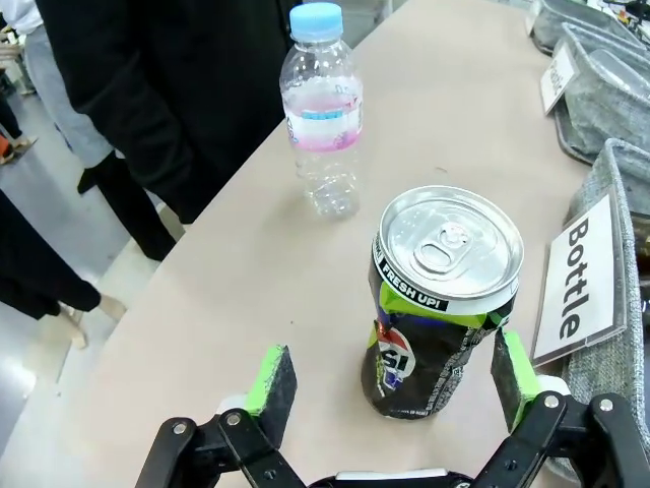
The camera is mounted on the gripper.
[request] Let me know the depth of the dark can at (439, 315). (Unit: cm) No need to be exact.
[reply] Roughly 12 centimetres from the viewpoint.
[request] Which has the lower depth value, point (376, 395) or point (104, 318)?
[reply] Point (376, 395) is nearer.
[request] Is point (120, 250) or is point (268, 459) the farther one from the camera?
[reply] I think point (120, 250).
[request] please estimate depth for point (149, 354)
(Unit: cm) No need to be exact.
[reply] Approximately 24 centimetres.
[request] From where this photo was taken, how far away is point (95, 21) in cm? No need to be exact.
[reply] Roughly 27 centimetres from the viewpoint.
